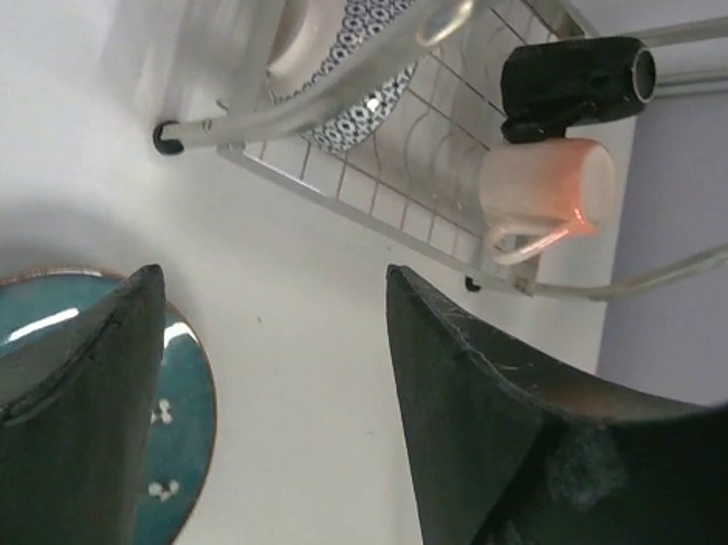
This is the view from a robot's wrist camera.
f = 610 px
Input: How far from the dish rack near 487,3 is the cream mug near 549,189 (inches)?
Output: 12 inches.
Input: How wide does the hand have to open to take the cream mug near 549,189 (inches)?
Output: 4 inches.
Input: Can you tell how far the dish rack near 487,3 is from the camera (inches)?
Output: 9 inches.
